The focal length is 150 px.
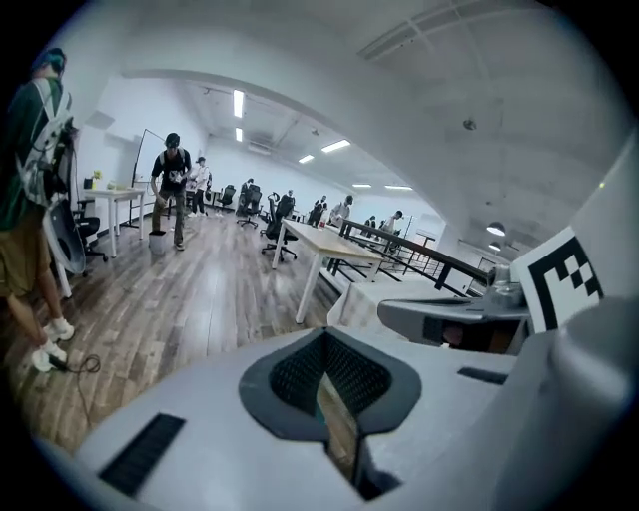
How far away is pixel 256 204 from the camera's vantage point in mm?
4011

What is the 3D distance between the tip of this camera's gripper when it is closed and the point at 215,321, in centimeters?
132.6

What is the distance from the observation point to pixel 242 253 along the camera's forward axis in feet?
7.881

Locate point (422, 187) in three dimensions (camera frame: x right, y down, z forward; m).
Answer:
(2.179, -1.418, 2.730)

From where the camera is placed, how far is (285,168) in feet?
18.428

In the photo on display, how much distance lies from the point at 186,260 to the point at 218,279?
0.620 m

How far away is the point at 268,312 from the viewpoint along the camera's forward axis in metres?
1.323

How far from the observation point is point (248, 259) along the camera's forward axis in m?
2.224

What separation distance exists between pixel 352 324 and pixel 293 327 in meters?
0.854

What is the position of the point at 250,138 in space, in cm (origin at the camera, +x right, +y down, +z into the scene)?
(-279.7, -454.5, 478.7)

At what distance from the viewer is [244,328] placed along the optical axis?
1057 mm

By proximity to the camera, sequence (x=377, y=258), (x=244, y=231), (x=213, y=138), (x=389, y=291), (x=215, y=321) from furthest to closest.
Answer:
(x=213, y=138)
(x=244, y=231)
(x=377, y=258)
(x=215, y=321)
(x=389, y=291)

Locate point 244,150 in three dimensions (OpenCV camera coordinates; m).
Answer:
(-3.095, -4.154, 5.003)

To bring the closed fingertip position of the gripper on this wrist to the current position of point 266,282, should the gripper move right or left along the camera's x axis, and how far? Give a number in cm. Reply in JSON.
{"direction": "left", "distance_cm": 69.2}

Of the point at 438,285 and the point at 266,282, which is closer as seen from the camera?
the point at 438,285

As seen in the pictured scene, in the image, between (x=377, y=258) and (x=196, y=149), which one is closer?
(x=377, y=258)

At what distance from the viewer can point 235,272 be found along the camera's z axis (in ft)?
5.806

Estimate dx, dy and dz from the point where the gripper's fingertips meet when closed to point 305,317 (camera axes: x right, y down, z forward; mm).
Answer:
(-166, 588, 1309)

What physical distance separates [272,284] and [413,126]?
3.209 m

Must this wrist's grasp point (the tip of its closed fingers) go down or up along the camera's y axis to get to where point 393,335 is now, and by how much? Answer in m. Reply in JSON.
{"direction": "down", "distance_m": 0.211}

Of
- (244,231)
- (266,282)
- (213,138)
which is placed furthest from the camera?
(213,138)

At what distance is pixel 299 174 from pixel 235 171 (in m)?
2.612

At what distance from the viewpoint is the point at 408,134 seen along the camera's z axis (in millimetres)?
1850

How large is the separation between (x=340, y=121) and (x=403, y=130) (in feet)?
3.605

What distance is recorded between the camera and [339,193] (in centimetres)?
637.2

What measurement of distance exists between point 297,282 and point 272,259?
0.746 metres

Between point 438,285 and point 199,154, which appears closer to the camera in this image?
point 438,285
